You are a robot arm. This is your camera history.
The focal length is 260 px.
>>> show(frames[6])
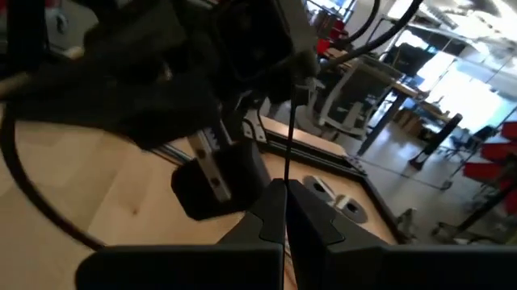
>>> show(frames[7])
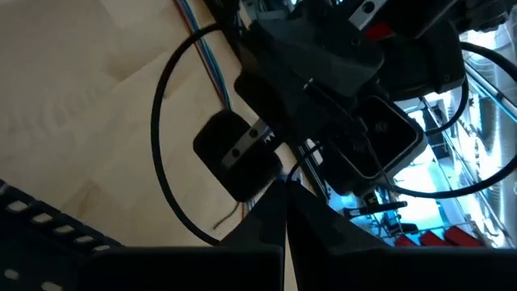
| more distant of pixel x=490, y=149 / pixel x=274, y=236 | Pixel x=490, y=149. |
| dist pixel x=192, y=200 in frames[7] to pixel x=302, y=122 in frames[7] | 19.7 cm. |
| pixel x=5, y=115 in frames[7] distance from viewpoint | 17.3 cm. |
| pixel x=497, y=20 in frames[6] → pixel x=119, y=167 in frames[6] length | 555.0 cm. |
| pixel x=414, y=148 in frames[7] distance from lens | 16.3 cm. |
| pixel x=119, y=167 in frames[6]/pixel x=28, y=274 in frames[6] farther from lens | Pixel x=119, y=167 in frames[6]. |
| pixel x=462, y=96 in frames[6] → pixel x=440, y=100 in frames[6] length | 30.2 cm. |
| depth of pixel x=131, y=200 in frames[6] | 32.5 cm. |
